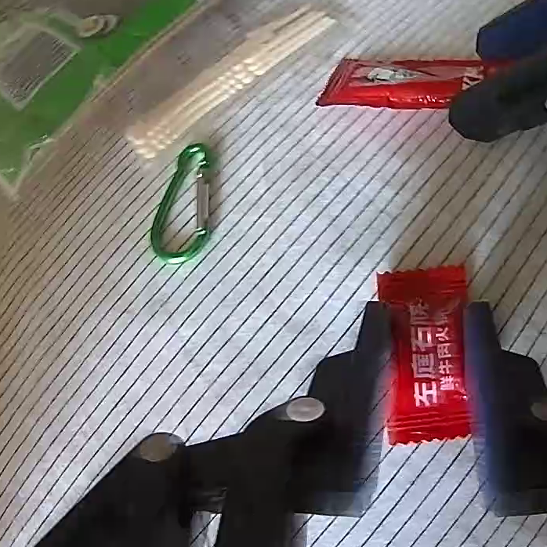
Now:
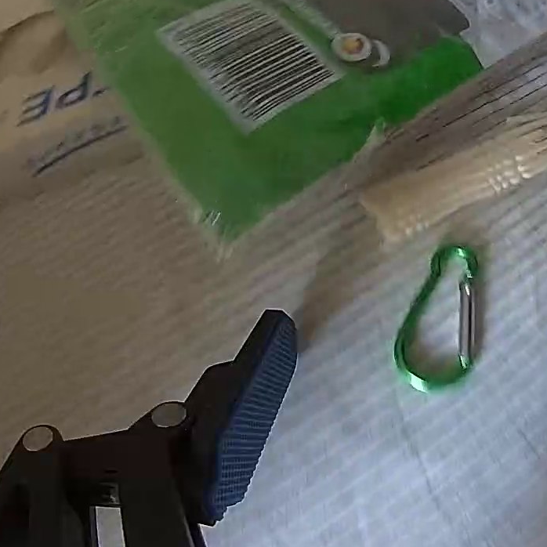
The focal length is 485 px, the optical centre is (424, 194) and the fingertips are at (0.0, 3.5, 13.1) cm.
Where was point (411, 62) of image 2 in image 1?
[133, 18]
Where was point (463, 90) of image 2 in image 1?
[187, 23]
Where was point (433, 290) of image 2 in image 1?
[180, 185]
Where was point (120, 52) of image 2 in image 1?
out of view
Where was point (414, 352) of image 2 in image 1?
[165, 237]
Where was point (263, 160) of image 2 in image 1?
[29, 126]
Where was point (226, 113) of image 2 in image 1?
[9, 104]
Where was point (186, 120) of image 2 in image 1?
out of view
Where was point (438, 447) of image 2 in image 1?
[187, 309]
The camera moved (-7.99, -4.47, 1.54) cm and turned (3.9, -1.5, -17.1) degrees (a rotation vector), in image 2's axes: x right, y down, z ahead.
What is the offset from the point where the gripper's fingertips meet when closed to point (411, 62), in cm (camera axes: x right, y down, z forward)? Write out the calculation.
Same point in image 1: (133, 18)
Lens distortion: too large to triangulate
Depth by eye ≈ 14.4 cm
Right of the camera = (x - centre x) · depth / focal length = (411 - 424) · 14.4 / 485 = -0.4 cm
Down from the camera = (y - centre y) · depth / focal length = (62 - 194) · 14.4 / 485 = -3.9 cm
From the fingertips = (right, down, depth) - fingertips = (-0.4, -3.9, 14.4) - (0.0, 3.5, 13.1) = (-0.4, -7.4, 1.3) cm
Between the fingers? no
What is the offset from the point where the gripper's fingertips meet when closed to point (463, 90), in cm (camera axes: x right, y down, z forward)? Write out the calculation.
Same point in image 1: (187, 23)
Lens distortion: too large to triangulate
Depth by eye ≈ 15.3 cm
Right of the camera = (x - centre x) · depth / focal length = (463 - 424) · 15.3 / 485 = 1.2 cm
Down from the camera = (y - centre y) · depth / focal length = (90 - 194) · 15.3 / 485 = -3.3 cm
From the fingertips = (right, down, depth) - fingertips = (1.2, -3.3, 15.3) - (0.0, 3.5, 13.1) = (1.2, -6.8, 2.2) cm
Between the fingers? no
